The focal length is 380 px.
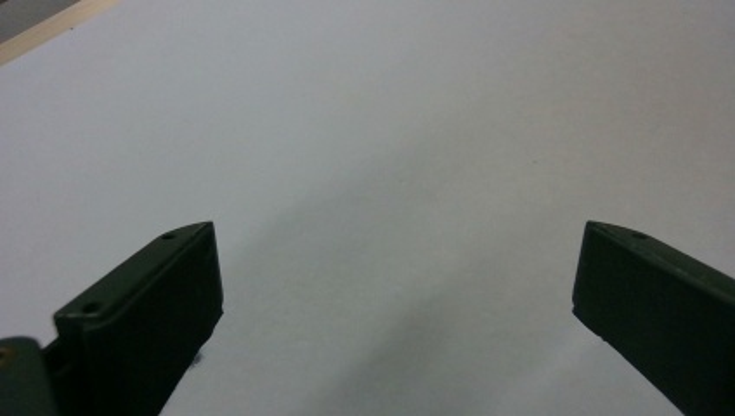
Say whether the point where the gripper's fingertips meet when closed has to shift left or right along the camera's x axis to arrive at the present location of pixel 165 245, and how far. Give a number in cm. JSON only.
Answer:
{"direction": "left", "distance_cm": 5.3}

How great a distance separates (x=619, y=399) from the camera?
0.128 meters

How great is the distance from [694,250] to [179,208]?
0.237 metres

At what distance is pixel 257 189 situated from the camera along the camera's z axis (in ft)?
0.655

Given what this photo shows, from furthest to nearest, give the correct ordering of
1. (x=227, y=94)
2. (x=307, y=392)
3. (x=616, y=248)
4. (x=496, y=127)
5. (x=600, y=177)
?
(x=227, y=94), (x=496, y=127), (x=600, y=177), (x=307, y=392), (x=616, y=248)

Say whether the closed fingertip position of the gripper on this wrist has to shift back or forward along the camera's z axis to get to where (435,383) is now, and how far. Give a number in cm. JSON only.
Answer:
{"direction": "forward", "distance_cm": 2.6}

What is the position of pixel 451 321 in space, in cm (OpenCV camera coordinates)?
(3.3, 4.5, 15.0)

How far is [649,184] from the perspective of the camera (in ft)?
0.537

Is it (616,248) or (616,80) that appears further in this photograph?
(616,80)

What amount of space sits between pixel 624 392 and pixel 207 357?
0.160 meters

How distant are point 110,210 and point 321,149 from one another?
0.124m

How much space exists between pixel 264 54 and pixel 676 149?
242mm

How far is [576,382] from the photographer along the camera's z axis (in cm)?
13.2

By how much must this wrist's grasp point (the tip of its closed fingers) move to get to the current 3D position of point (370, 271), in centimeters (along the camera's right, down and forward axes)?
(-0.9, 2.0, 5.3)

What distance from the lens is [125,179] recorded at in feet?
0.722

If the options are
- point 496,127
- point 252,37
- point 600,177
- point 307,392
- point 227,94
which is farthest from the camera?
point 252,37

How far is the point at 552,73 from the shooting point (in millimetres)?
205

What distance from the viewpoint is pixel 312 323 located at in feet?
0.522

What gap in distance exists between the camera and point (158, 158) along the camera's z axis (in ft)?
0.734

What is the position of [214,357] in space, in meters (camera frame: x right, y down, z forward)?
(-0.065, 0.063, 0.159)

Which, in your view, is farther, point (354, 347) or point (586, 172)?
point (586, 172)

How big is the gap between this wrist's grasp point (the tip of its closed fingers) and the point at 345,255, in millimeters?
63

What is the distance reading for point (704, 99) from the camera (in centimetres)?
18.0

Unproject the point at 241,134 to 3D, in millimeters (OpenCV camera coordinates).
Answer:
(-74, -44, 222)

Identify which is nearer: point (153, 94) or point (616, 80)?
point (616, 80)

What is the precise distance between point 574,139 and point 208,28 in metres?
0.265

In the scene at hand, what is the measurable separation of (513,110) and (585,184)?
0.176 ft
